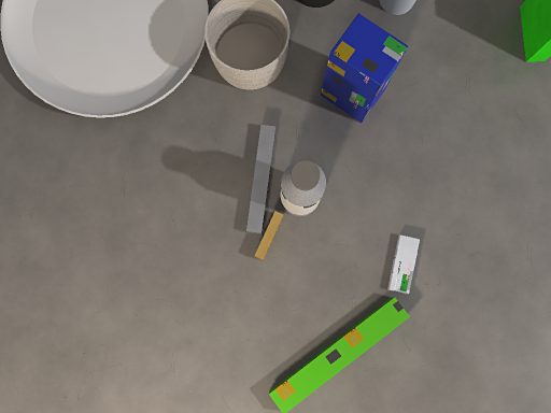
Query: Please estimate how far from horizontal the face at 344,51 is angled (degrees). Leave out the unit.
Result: 0
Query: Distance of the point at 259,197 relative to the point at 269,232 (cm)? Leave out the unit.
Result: 4.7
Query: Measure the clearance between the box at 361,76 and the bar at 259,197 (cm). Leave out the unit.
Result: 7.4
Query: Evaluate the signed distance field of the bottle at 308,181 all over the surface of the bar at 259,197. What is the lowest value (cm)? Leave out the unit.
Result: 1.7
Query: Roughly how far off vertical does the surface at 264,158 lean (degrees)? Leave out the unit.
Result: 89
